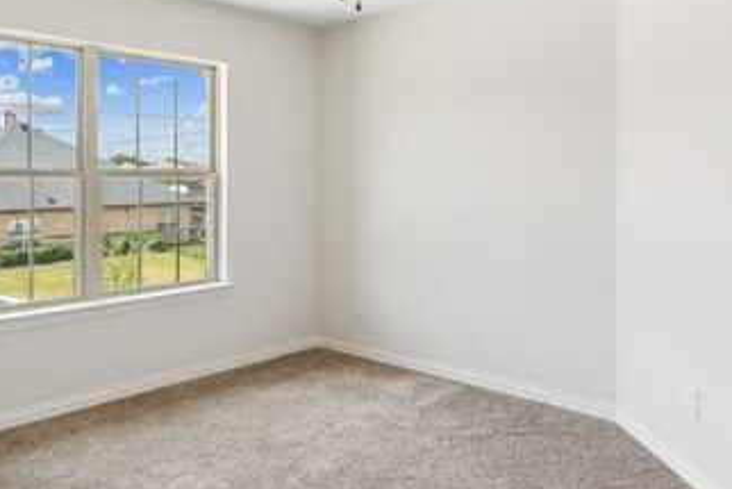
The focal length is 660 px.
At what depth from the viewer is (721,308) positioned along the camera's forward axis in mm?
2704

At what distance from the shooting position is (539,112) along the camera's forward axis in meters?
3.84

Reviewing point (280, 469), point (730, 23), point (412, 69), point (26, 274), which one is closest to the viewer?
point (730, 23)

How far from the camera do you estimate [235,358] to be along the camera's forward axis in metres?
4.59

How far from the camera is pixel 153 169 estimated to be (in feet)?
13.7

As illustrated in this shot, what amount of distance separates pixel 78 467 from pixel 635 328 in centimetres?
272

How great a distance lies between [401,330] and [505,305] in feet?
2.81

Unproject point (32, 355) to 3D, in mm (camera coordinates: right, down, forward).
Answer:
(-1777, 576, 3567)

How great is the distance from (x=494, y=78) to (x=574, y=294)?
4.46ft

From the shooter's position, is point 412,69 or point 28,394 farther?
point 412,69

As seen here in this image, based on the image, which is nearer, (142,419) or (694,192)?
(694,192)

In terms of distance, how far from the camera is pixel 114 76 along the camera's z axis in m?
3.92

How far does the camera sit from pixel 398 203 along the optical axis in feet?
15.1

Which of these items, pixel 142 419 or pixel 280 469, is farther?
pixel 142 419

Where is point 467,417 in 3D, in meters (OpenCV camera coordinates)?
(0.53, 0.90, 3.71)

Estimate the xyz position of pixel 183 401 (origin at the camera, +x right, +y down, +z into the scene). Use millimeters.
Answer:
(-1053, 874, 3895)

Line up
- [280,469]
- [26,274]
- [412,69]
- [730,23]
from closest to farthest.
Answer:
1. [730,23]
2. [280,469]
3. [26,274]
4. [412,69]

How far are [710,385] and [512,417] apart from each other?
44.7 inches

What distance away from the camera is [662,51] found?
3042mm

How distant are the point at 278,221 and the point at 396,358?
1269 millimetres

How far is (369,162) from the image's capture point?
4.74 metres

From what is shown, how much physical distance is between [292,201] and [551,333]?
205 centimetres

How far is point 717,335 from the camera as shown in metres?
2.75
